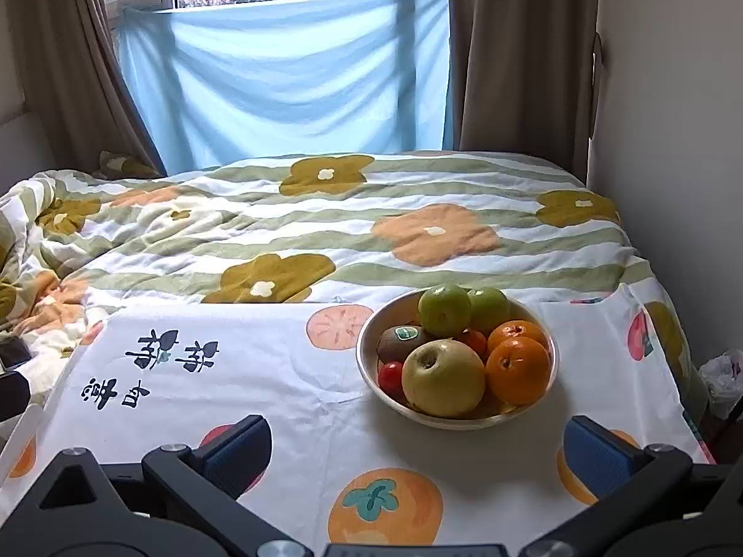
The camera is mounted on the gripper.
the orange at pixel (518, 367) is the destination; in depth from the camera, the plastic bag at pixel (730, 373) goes closer
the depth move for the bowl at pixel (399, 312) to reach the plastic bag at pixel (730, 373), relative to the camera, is farther
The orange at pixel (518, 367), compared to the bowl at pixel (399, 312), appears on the right side in the image.
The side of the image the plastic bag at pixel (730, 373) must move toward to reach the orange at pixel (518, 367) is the left.
